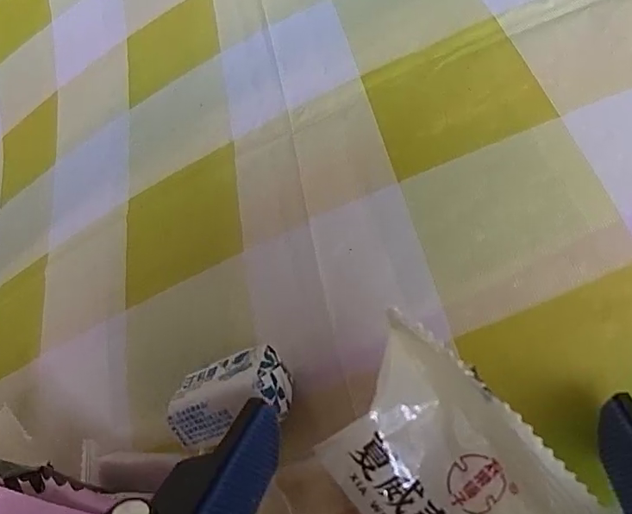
Q: Which sits in front relative to the camera, the yellow-green cloth near (x=529, y=47) or pixel (x=84, y=64)?
A: the yellow-green cloth near (x=529, y=47)
Q: Say the depth of pixel (x=259, y=306). Measure in cm.
A: roughly 16.8 cm
Q: how far is it pixel (x=84, y=64) to the yellow-green cloth near (x=529, y=47)
Measure in cm.
A: roughly 24.6 cm
Q: So how far away from us is pixel (x=400, y=226) in this picture, in cm?
A: roughly 15.8 cm
Q: Give the 3D distance separating pixel (x=259, y=306) and pixel (x=428, y=408). Measure in cm.
A: roughly 8.0 cm
